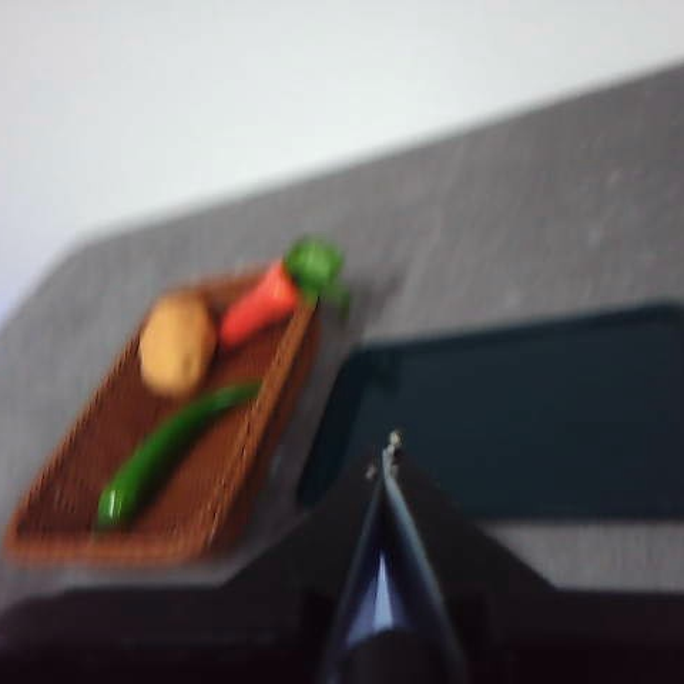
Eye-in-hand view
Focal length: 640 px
What does the arm have to do, in the gripper's frame, to bring its fingertips to the pepper at x=138, y=478 in centimetres? Positive means right and down and forward. Answer: (-18.3, 19.9, 29.9)
